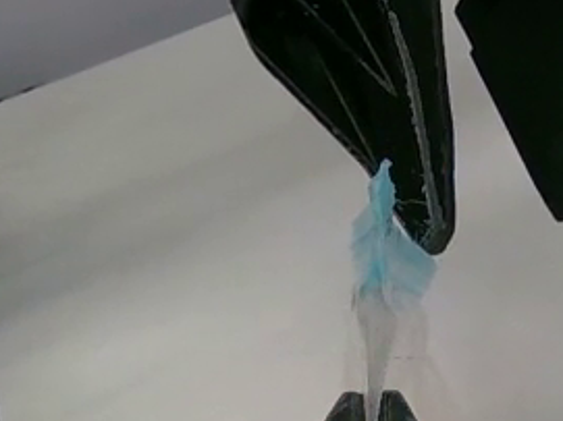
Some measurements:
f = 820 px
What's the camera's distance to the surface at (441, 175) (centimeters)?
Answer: Approximately 18.7cm
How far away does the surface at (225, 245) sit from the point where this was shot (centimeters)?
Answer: Approximately 52.6cm
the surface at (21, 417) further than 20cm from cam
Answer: Yes
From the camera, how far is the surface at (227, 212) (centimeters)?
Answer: Approximately 55.1cm
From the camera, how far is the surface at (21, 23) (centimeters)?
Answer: Approximately 78.9cm
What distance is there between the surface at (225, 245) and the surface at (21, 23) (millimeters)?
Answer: Approximately 378mm
